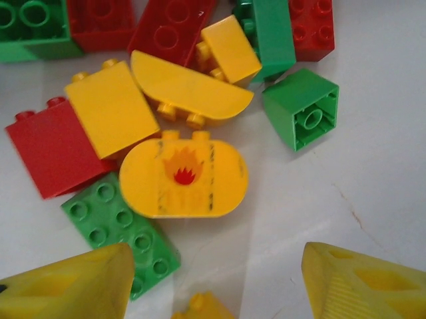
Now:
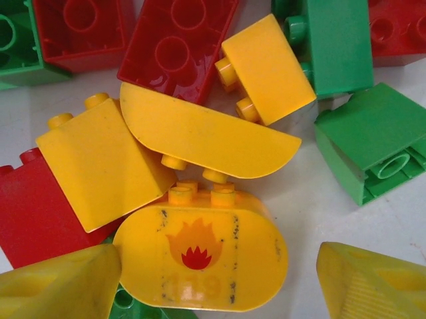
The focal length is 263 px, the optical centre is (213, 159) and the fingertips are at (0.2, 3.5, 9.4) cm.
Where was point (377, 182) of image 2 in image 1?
[306, 135]
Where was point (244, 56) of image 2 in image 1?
[217, 38]
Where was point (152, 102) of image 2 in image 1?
[154, 64]
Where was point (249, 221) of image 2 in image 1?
[221, 147]
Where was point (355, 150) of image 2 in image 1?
[288, 103]
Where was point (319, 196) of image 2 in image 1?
[268, 149]
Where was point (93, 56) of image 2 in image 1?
[108, 36]
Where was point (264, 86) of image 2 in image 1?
[229, 58]
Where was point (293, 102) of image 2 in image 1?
[248, 68]
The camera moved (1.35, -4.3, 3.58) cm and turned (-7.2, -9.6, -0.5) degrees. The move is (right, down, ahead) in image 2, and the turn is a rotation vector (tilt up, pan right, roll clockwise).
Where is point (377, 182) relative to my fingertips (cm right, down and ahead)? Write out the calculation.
Same point in image 1: (306, 135)
Lens distortion: small
Corrected for the turn = (306, 135) rotated by (7.2, 9.6, 0.5) degrees = (362, 99)
Shift in y = 99 - 182 = -83 px
Pixels from centre = 99 - 159 = -60 px
Depth = (focal length · move down - pixels from centre · move ahead) / shift = (263 · (-4.3) - (-60) · 3.58) / (-83) = (-1130.9 - (-214.8)) / (-83) = -916.1 / (-83) = 11.0 cm
Right of the camera = (x - centre x) · depth / focal length = (377 - 213) · 11.0 / 263 = 6.9 cm
Down from the camera = (y - centre y) · depth / focal length = (182 - 159) · 11.0 / 263 = 1.0 cm
Offset = (right, down, depth) - fingertips = (6.9, 1.0, 11.0) - (0.2, 3.5, 9.4) = (6.7, -2.5, 1.6) cm
Between the fingers? no
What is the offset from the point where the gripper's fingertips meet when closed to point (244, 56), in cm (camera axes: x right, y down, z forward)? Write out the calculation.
Same point in image 1: (217, 38)
Lens distortion: small
Corrected for the turn = (217, 38) rotated by (7.2, 9.6, 0.5) degrees = (265, -7)
Shift in y = -7 - 56 = -63 px
Pixels from centre = -7 - 159 = -166 px
Depth = (focal length · move down - pixels from centre · move ahead) / shift = (263 · (-4.3) - (-166) · 3.58) / (-63) = (-1130.9 - (-594.28)) / (-63) = -536.62 / (-63) = 8.5 cm
Right of the camera = (x - centre x) · depth / focal length = (244 - 213) · 8.5 / 263 = 1.0 cm
Down from the camera = (y - centre y) · depth / focal length = (56 - 159) · 8.5 / 263 = -3.3 cm
Offset = (right, down, depth) - fingertips = (1.0, -3.3, 8.5) - (0.2, 3.5, 9.4) = (0.8, -6.8, -0.9) cm
Between the fingers? no
